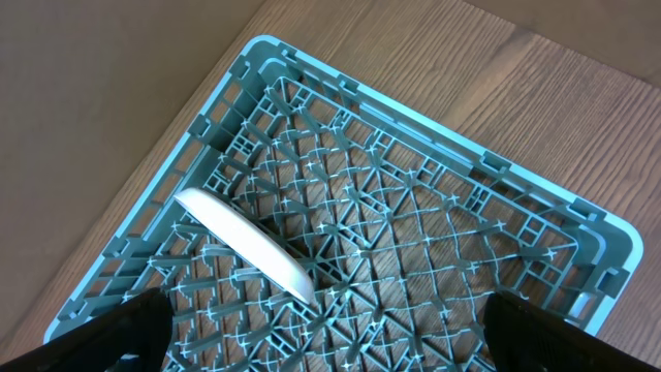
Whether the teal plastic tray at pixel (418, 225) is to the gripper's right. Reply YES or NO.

YES

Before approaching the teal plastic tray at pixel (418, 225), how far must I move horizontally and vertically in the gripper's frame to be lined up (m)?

right by 0.117 m, then down by 0.160 m

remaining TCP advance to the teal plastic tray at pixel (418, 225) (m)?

0.306 m

